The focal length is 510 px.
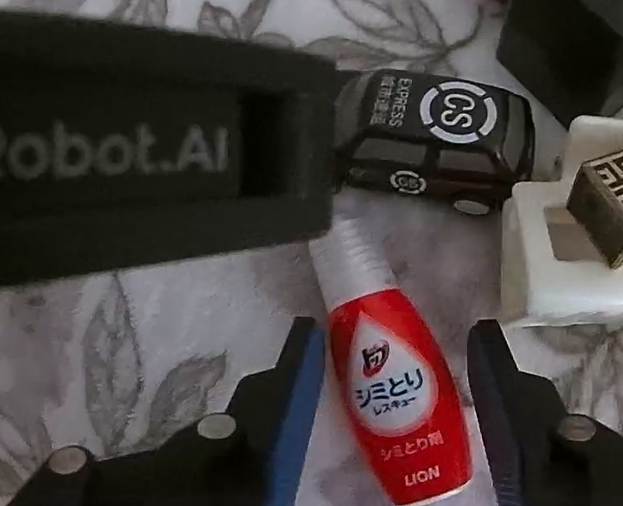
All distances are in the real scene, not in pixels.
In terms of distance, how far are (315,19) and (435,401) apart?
0.435 ft

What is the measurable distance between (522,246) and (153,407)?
0.117 metres

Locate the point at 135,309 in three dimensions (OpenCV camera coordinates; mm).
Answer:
(-57, 19, 157)

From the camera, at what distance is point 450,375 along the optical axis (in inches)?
4.80

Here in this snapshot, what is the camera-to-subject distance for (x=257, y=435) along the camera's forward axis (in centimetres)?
8.5

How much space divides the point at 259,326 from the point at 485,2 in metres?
0.132

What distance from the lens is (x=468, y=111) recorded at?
11.9 centimetres

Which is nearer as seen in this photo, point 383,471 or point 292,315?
point 383,471

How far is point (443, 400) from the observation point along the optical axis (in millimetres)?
116

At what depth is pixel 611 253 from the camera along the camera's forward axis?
0.096 metres

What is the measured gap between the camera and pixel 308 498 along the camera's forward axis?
0.133 m

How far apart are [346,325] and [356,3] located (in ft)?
0.376

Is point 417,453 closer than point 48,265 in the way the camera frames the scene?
No

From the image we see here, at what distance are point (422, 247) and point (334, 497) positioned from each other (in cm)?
7.6

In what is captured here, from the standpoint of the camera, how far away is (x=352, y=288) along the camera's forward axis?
0.127 m

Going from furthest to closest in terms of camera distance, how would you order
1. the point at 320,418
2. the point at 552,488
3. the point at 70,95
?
the point at 320,418
the point at 552,488
the point at 70,95

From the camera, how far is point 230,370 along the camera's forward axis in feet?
0.480

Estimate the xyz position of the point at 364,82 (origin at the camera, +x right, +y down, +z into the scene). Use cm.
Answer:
(1.4, -4.6, 13.2)

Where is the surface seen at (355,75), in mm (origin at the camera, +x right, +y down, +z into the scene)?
(12, -50, 138)

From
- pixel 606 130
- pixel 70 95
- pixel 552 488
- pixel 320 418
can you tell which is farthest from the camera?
pixel 320 418

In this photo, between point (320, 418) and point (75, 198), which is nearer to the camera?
point (75, 198)

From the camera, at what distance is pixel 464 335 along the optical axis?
13.4 cm

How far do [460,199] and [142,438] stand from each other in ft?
0.395
